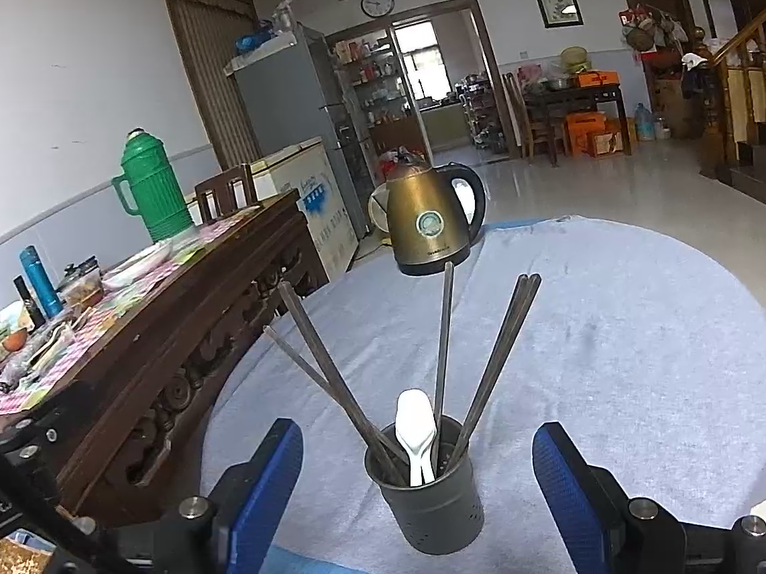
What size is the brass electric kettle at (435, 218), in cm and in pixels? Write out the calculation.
Physical size ≈ 20.6 cm
Edge pixels: (435, 168), (435, 272)
Apparent size = 272 - 168 = 104 px
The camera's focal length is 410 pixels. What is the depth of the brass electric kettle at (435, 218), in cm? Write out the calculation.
Depth = focal length * physical size / apparent size = 410 * 20.6 / 104 = 81.2 cm
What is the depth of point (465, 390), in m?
0.493
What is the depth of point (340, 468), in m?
0.440
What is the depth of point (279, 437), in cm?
11.1
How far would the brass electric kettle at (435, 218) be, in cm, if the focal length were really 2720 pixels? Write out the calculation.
Depth = focal length * physical size / apparent size = 2720 * 20.6 / 104 = 538.8 cm
